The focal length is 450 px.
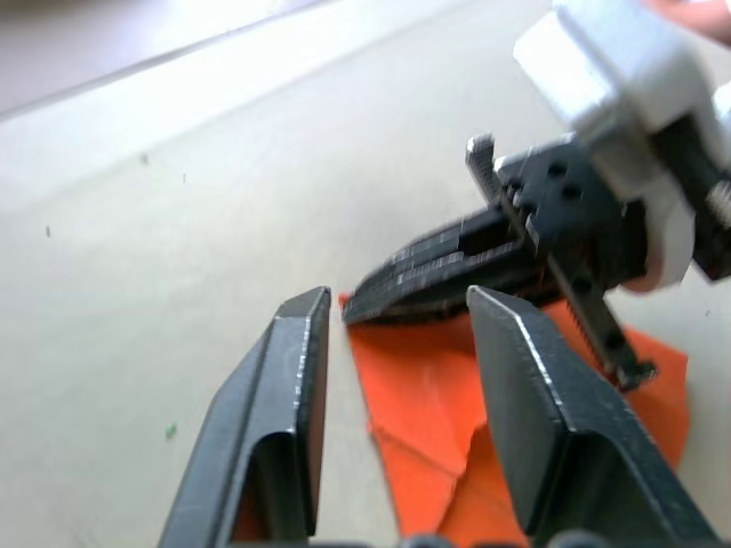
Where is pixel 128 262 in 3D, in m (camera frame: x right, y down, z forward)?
(-0.094, -0.004, 0.177)

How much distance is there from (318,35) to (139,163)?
15.2cm

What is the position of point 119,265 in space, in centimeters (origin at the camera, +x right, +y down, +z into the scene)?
(-9.7, -0.3, 17.6)

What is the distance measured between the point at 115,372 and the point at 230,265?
2.30 inches

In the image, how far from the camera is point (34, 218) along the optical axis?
17.9 cm

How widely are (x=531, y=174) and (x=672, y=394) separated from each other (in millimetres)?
112

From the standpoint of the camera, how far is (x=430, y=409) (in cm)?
15.9

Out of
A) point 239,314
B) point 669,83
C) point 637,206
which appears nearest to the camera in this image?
point 669,83

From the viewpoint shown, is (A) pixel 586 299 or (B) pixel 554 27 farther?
(A) pixel 586 299

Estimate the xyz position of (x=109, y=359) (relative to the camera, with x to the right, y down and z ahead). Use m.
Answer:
(-0.089, 0.030, 0.153)

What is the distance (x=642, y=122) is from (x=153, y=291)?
166mm

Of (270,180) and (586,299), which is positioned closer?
(586,299)

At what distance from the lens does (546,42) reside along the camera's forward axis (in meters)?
0.110

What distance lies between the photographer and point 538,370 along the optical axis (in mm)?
67

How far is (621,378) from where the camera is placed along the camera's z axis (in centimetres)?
13.4

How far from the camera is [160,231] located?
188 mm

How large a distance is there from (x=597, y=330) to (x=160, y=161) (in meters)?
0.194

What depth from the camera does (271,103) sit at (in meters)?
0.245

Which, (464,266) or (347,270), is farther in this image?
(347,270)

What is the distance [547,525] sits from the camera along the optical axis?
66 millimetres

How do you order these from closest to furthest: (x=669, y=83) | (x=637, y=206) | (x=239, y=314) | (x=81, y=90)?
(x=669, y=83) < (x=637, y=206) < (x=239, y=314) < (x=81, y=90)

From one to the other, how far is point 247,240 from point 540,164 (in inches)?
4.74

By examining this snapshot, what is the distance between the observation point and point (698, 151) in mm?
104
